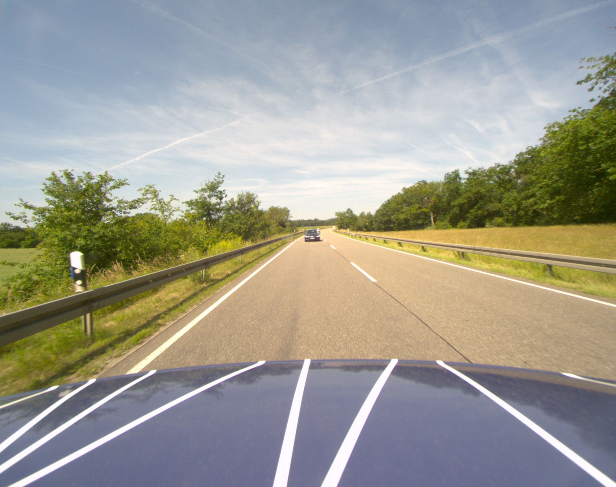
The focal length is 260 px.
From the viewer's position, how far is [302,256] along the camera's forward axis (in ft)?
49.7

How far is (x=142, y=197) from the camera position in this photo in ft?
43.3

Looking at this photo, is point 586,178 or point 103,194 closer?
point 586,178

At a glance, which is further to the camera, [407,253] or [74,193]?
[407,253]

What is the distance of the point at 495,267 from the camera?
10.7 m

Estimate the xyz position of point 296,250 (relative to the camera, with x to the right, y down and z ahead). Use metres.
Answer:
(-0.89, 0.50, 19.88)

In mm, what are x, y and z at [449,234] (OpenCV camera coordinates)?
(28724, -1935, 52263)

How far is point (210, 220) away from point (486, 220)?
8084 centimetres

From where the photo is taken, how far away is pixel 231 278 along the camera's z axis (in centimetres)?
894

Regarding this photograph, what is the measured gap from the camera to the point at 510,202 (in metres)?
62.9

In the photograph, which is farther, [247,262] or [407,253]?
[407,253]

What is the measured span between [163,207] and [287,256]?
7627 millimetres

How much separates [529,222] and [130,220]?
83099 millimetres

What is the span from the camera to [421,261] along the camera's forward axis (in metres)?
12.1

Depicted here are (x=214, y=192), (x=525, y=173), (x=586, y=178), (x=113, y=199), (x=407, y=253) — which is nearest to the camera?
(x=586, y=178)

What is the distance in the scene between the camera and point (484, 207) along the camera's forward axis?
75761 millimetres

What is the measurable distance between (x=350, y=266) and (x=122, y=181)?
32.0ft

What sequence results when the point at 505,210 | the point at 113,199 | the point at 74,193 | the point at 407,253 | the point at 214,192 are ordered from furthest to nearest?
the point at 505,210 → the point at 214,192 → the point at 407,253 → the point at 113,199 → the point at 74,193

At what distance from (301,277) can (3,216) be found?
10.3m

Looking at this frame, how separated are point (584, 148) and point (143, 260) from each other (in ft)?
57.5

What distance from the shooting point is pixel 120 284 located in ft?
24.8

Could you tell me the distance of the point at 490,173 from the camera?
76.1 meters

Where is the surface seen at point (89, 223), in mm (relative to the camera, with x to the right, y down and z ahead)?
(-8560, -797, 10032)
